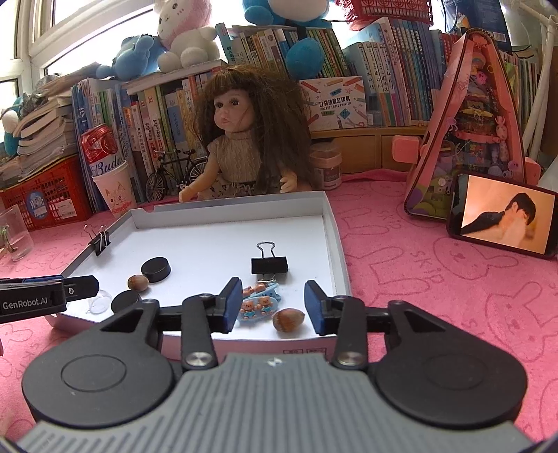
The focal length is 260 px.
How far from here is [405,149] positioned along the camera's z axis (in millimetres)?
316

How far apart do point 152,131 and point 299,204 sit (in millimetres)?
352

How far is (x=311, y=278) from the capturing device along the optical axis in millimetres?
237

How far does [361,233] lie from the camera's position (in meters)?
0.30

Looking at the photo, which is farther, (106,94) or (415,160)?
(106,94)

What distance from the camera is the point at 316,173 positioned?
0.41 m

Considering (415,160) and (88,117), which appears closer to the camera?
(415,160)

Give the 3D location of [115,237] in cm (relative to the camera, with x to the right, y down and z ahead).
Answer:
(-23.4, 2.3, 32.8)

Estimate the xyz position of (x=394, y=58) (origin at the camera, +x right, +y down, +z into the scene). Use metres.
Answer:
(0.229, -0.316, 0.390)

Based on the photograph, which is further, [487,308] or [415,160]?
[415,160]

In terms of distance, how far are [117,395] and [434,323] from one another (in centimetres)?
8.9

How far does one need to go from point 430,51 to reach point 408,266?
473 mm

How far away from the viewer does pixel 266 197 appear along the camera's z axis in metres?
0.34

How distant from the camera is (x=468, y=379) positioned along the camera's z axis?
1.54 inches

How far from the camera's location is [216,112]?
1.186ft

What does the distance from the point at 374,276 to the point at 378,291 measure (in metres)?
0.02

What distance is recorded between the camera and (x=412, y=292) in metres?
0.20
